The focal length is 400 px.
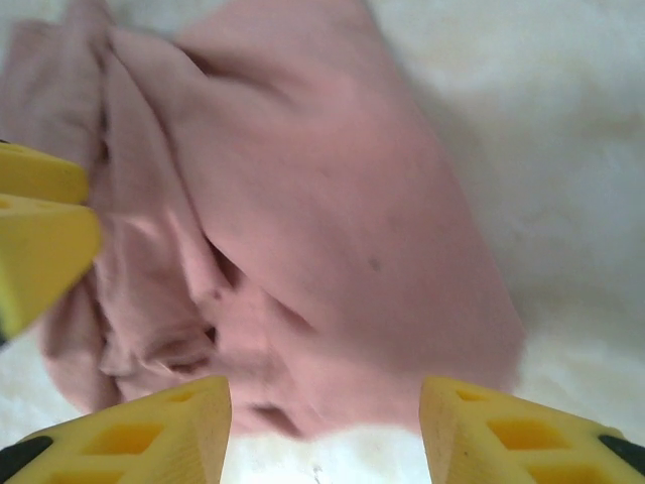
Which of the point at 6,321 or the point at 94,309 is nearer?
the point at 6,321

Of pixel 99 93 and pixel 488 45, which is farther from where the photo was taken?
pixel 99 93

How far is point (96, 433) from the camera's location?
2.60 inches

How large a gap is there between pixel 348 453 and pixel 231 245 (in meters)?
0.105

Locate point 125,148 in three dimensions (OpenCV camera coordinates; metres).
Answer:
(-0.106, -0.053, 0.212)

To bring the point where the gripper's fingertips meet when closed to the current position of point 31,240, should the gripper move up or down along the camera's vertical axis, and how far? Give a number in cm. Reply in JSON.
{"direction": "up", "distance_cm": 3.7}

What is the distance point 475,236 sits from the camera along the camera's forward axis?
14.5cm

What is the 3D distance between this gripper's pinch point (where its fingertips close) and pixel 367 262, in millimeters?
62

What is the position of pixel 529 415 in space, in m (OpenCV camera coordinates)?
(0.037, 0.030, 0.071)

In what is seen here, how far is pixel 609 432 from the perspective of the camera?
6.5 centimetres

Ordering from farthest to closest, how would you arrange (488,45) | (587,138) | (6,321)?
1. (488,45)
2. (587,138)
3. (6,321)

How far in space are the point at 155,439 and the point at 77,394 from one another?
171mm

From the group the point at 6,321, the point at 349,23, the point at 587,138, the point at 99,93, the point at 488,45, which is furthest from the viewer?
the point at 99,93

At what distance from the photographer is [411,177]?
0.505ft

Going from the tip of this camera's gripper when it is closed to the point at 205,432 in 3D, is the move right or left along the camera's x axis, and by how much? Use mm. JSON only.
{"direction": "left", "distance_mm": 23}

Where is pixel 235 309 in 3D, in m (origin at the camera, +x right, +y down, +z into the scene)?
(-0.040, 0.029, 0.184)

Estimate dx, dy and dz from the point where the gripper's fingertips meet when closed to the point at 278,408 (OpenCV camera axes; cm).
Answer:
(-2.0, 3.8, 8.5)

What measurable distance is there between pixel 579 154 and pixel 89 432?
0.181 metres

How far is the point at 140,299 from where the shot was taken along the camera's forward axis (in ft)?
0.604

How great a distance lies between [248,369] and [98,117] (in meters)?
0.177

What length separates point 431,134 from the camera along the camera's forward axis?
160 millimetres

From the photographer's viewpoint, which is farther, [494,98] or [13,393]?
[13,393]

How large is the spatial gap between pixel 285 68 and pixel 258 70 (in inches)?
0.69

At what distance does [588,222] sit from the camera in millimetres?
152

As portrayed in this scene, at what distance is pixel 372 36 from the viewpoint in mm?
193

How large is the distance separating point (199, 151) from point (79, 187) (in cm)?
5.4

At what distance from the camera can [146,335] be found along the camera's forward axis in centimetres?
17.9
